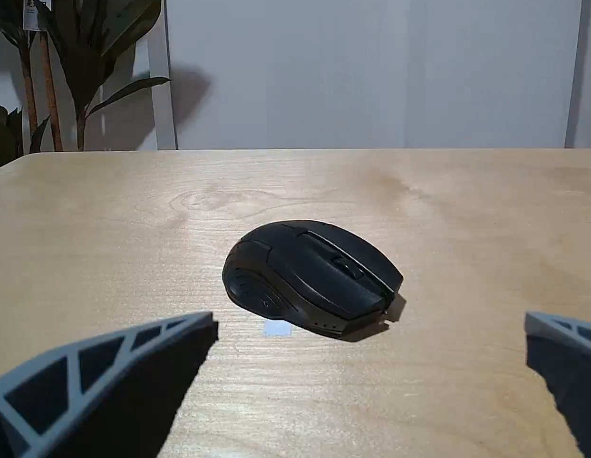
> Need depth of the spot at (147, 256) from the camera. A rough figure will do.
It's about 13 inches away.
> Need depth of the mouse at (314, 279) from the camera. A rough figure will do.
It's about 9 inches away.
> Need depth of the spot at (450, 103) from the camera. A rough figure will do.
It's about 53 inches away.
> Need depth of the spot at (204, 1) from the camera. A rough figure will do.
It's about 56 inches away.
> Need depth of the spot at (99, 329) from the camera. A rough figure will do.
It's about 10 inches away.
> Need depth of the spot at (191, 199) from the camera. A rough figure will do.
It's about 17 inches away.
